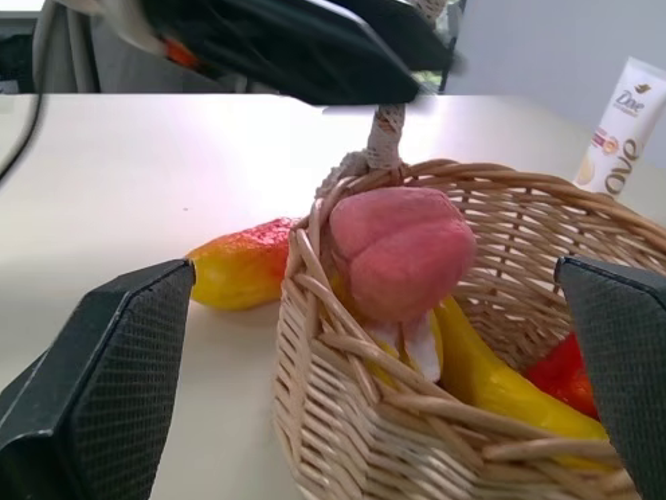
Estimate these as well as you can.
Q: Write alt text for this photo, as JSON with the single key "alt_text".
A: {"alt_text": "A robot gripper over a wicker basket of fruit on a white table, with a white tube behind it"}
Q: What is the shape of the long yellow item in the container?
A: It is long and slightly curved, like a banana.
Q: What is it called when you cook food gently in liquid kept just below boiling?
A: Simmering
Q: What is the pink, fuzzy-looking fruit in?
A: A wicker basket
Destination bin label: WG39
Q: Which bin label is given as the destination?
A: The destination bin label is WG39.
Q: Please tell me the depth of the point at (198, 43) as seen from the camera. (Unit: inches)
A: 6.4 inches
